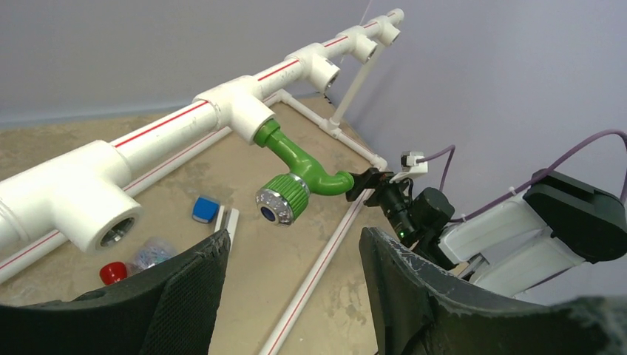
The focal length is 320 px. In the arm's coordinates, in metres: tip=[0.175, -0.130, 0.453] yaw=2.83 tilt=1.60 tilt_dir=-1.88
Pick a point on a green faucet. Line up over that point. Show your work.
Green faucet: at (284, 194)
Spot straight below the gripper: below the image
Error right in the image ≈ 0.007 m
Error up in the image ≈ 0.081 m
Image right, in the arm's axes = (cos(yaw), sin(yaw)) = (cos(2.83), sin(2.83)) = (-0.952, 0.307)
Image up, in the arm's axes = (-sin(yaw), cos(yaw)) = (-0.307, -0.952)
Move = error right * image right + error up * image up = 0.007 * (-0.952, 0.307) + 0.081 * (-0.307, -0.952) = (-0.032, -0.075) m
Target = tip + move = (0.175, -0.130) + (-0.032, -0.075) = (0.143, -0.205) m
Distance to move = sqrt((-0.032)^2 + (-0.075)^2) = 0.082 m
Lined up already (within 0.02 m)? 0.082 >= 0.02, so no
